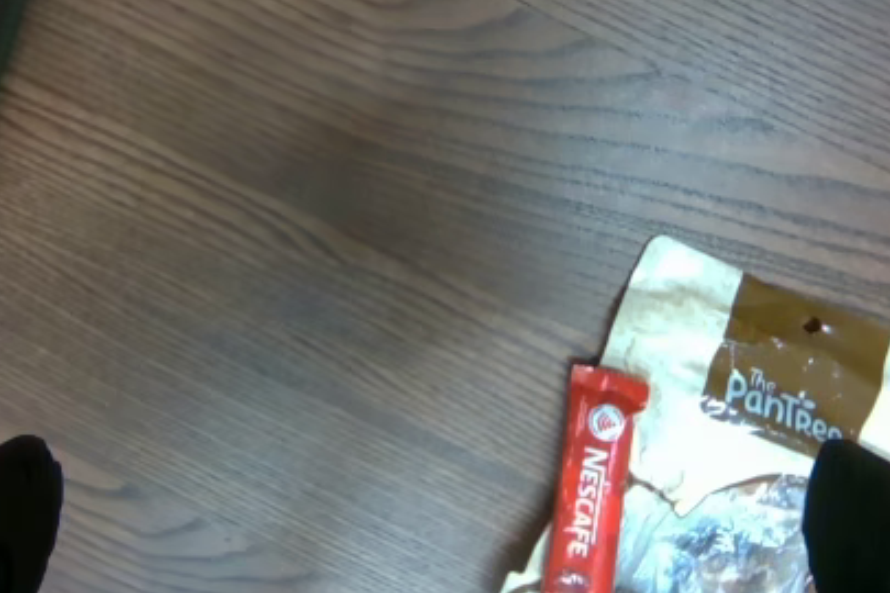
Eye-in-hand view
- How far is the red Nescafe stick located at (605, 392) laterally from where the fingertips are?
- 78 millimetres right.
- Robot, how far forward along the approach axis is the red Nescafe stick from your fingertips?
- 175 millimetres.
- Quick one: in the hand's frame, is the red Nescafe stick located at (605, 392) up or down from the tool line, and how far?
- 129 millimetres down.
